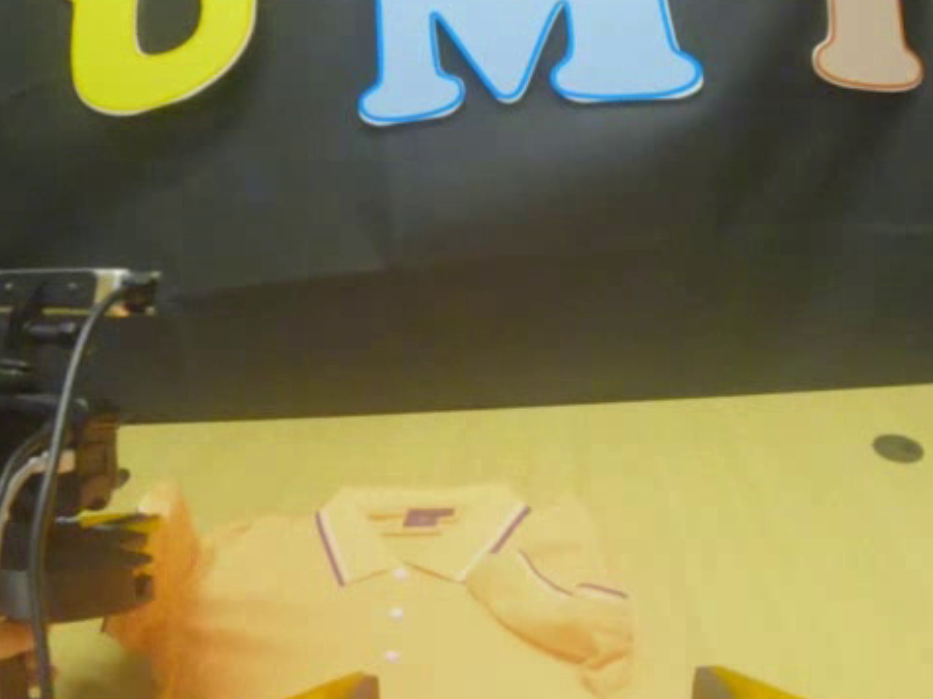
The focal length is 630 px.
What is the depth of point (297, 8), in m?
0.505
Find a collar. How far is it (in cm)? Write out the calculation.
Position in the image: (437, 531)
Endpoints: (321, 537), (513, 530)
Size in pixels = √((513 − 321)² + (537 − 530)²) = 192 px
Real size ≈ 15.5 cm
Distance = focal length × real size / size in pixels = 630 × 15.5 / 192 = 50.9 cm
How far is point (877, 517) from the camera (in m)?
0.451
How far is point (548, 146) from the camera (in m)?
0.574
